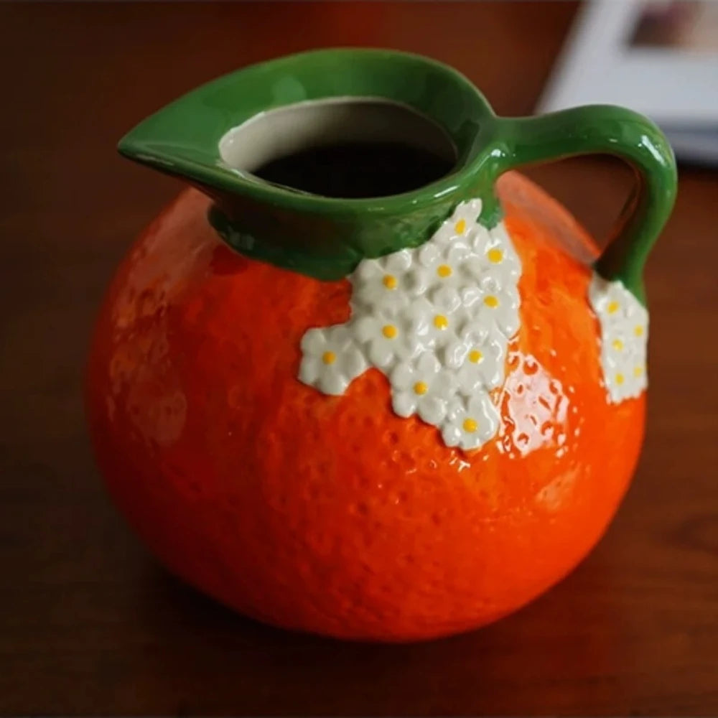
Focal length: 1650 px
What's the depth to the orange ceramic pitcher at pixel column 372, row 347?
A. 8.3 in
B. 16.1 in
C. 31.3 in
B. 16.1 in
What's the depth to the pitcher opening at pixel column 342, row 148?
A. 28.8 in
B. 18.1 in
B. 18.1 in
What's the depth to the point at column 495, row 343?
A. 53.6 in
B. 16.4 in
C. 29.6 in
B. 16.4 in
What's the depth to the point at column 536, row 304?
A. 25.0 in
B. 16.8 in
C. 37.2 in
B. 16.8 in
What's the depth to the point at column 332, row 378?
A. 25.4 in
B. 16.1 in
B. 16.1 in
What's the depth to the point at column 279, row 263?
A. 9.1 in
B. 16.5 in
B. 16.5 in
